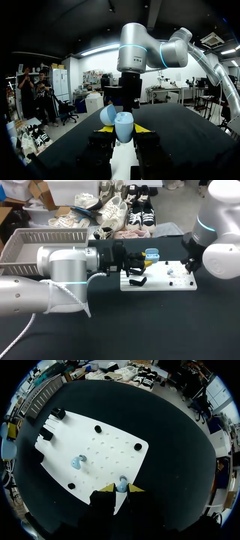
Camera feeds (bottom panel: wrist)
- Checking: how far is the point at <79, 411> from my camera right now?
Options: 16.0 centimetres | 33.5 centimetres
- 16.0 centimetres
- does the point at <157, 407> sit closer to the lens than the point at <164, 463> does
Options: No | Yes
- No
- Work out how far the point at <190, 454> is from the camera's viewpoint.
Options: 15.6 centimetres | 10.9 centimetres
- 15.6 centimetres
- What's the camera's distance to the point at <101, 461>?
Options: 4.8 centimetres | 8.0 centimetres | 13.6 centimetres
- 13.6 centimetres
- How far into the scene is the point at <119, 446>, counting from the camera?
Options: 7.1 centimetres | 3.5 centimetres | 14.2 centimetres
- 14.2 centimetres
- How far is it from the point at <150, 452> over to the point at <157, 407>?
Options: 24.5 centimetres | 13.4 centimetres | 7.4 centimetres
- 13.4 centimetres
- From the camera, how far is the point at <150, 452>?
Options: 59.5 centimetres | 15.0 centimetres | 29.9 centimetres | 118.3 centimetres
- 15.0 centimetres
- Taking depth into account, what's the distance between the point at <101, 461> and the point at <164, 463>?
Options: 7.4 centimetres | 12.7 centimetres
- 12.7 centimetres
